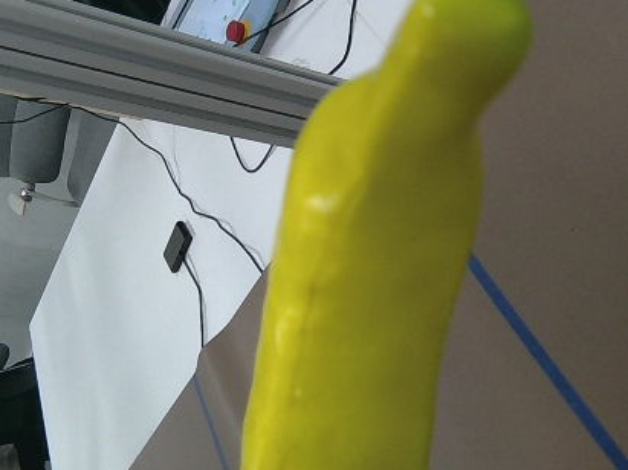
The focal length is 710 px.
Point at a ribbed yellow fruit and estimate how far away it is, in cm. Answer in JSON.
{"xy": [384, 186], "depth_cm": 11.6}
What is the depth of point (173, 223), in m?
1.17
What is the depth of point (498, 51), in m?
0.11
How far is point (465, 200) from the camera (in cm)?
12.3
